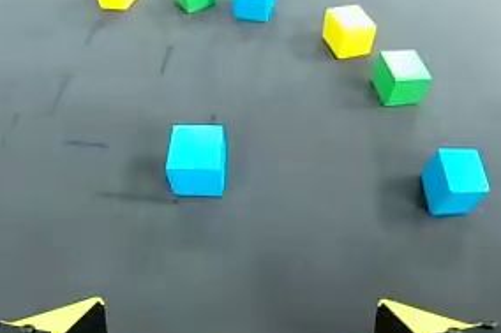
Compared to 5.7 centimetres, is the blue cube at pixel x=196, y=148 wider? No
Which one is more in the foreground, the yellow cube at pixel x=350, y=30 or the blue cube at pixel x=196, y=148? blue cube
Distance between the green cube at pixel x=401, y=78 and the yellow cube at pixel x=350, y=30 please
I need it in centimetres. 5.7
